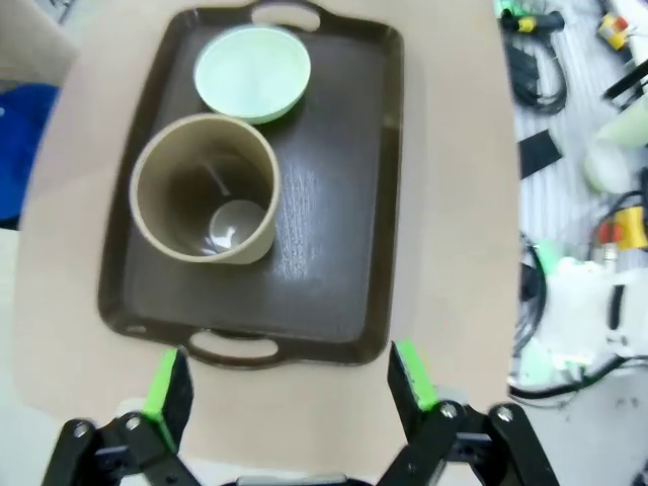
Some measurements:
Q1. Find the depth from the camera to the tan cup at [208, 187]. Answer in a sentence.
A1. I'd say 30.5 cm.

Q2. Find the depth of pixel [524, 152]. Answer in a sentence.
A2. I'd say 54.3 cm.

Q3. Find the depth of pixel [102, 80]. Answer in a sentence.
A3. I'd say 37.6 cm.

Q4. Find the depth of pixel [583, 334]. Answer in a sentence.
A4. I'd say 40.4 cm.

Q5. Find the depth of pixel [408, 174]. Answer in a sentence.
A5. I'd say 38.4 cm.

